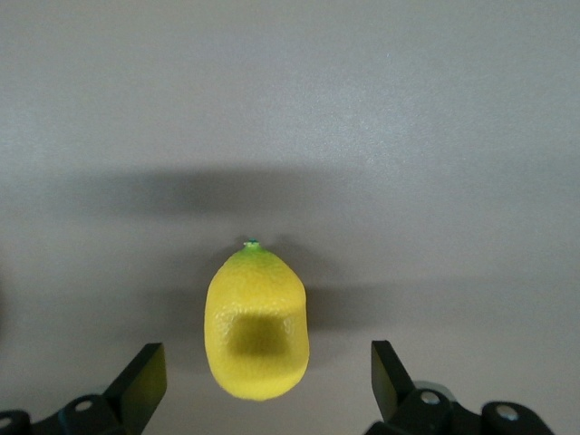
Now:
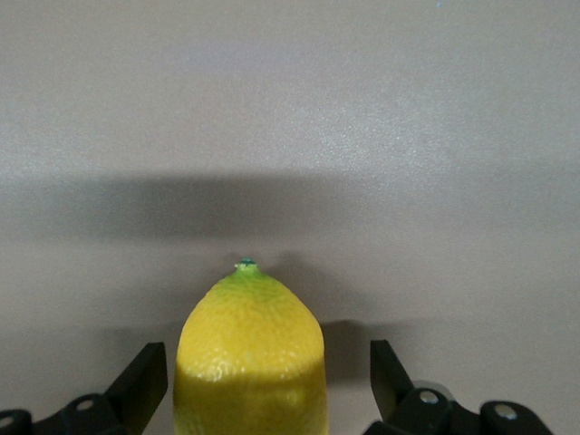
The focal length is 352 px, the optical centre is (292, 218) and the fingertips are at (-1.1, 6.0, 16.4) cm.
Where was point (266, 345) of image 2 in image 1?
[266, 293]
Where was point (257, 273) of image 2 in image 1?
[259, 248]
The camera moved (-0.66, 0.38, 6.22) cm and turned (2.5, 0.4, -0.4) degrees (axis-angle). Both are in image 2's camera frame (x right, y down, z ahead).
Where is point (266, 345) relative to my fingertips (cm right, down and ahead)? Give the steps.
Same point in image 1: (266, 293)
Lens distortion: small
With the camera's turn undone = (266, 293) rotated by (-2.5, -0.4, 0.4) degrees = (263, 309)
Parallax in y = 309 − 345 = -36 px
Pixels from centre = 309 − 218 = 91 px
Depth = (focal length × move down − pixels from centre × move ahead) ÷ parallax = (352 × 0.38 − 91 × 6.22) ÷ (-36) = (133.76 − 566.02) ÷ (-36) = -432.26 ÷ (-36) = 12.0 cm
Right of the camera = (x − centre x) × depth ÷ focal length = (266 − 292) × 12.0 ÷ 352 = -0.9 cm
Down from the camera = (y − centre y) × depth ÷ focal length = (345 − 218) × 12.0 ÷ 352 = 4.3 cm
From the fingertips = (right, down, depth) − fingertips = (-0.9, 4.3, 12.0) − (-1.1, 6.0, 16.4) = (0.2, -1.7, -4.4) cm
Between the fingers? no
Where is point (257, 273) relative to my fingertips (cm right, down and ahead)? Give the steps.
Same point in image 1: (259, 248)
Lens distortion: small
With the camera's turn undone = (259, 248) rotated by (-2.5, -0.4, 0.4) degrees = (256, 263)
Parallax in y = 263 − 273 = -10 px
Pixels from centre = 263 − 218 = 45 px
Depth = (focal length × move down − pixels from centre × move ahead) ÷ parallax = (352 × 0.38 − 45 × 6.22) ÷ (-10) = (133.76 − 279.9) ÷ (-10) = -146.14 ÷ (-10) = 14.6 cm
Right of the camera = (x − centre x) × depth ÷ focal length = (257 − 292) × 14.6 ÷ 352 = -1.5 cm
Down from the camera = (y − centre y) × depth ÷ focal length = (273 − 218) × 14.6 ÷ 352 = 2.3 cm
From the fingertips = (right, down, depth) − fingertips = (-1.5, 2.3, 14.6) − (-1.1, 6.0, 16.4) = (-0.4, -3.7, -1.8) cm
Between the fingers? no
